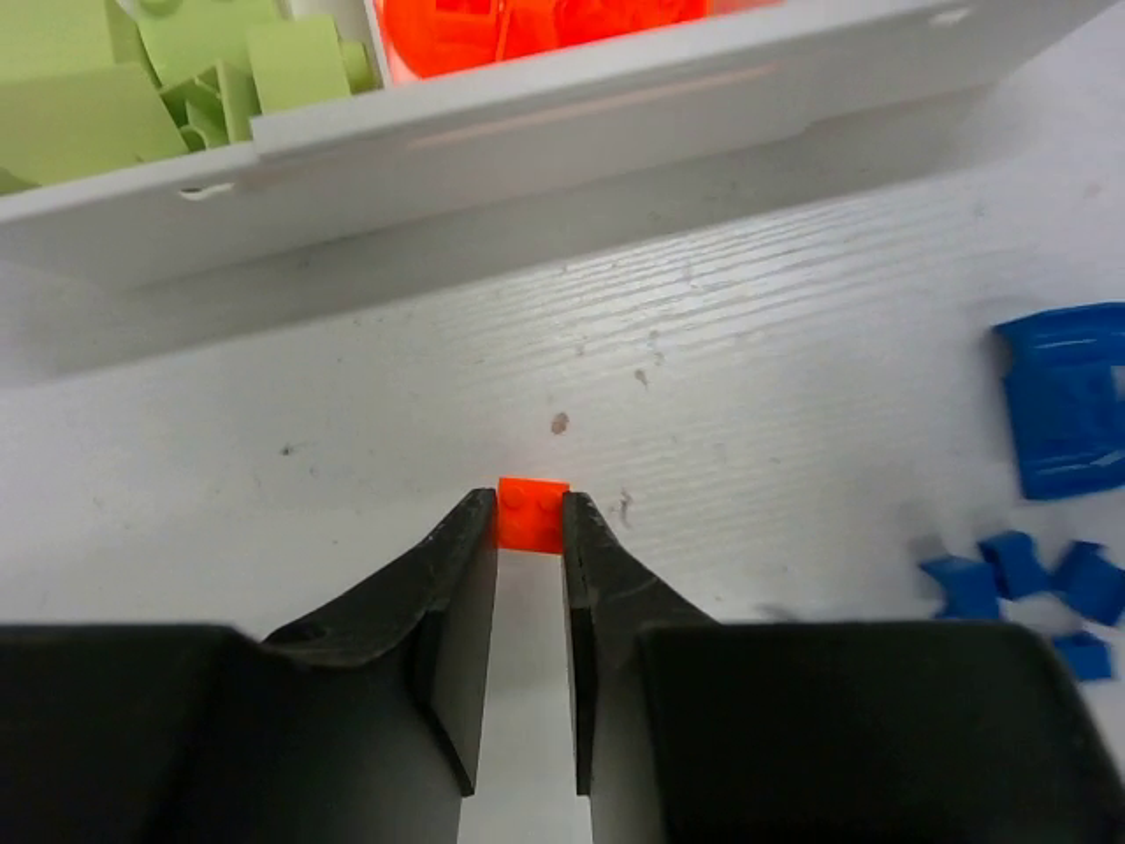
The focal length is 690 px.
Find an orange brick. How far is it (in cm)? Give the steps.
Position in the image: (533, 514)
Edge pixels: (527, 551), (533, 479)
Size in the image = sqrt((533 - 527)^2 + (551 - 479)^2) = 72 px
True size ≈ 1.5 cm
Depth = focal length * true size / size in the image = 690 * 1.5 / 72 = 14.4 cm
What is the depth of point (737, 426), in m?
0.18
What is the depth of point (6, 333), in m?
0.17
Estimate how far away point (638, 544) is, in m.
0.18
